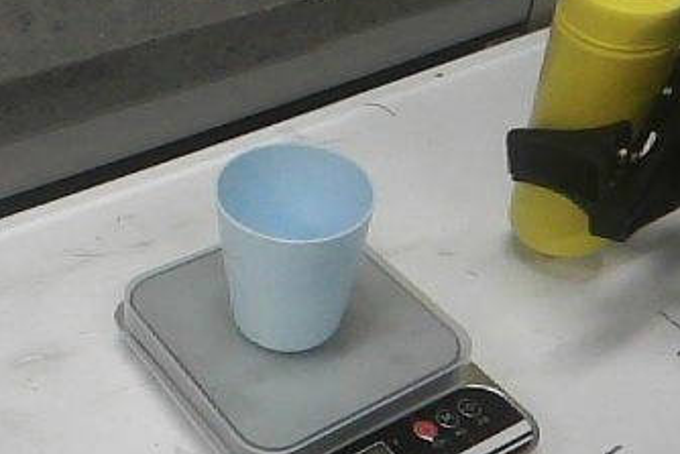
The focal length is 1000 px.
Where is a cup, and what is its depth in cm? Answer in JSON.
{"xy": [294, 200], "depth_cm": 49.8}
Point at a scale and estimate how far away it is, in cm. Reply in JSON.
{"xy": [357, 434], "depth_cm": 48.3}
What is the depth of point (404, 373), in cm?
49.9
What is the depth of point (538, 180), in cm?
54.6
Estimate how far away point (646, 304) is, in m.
0.601
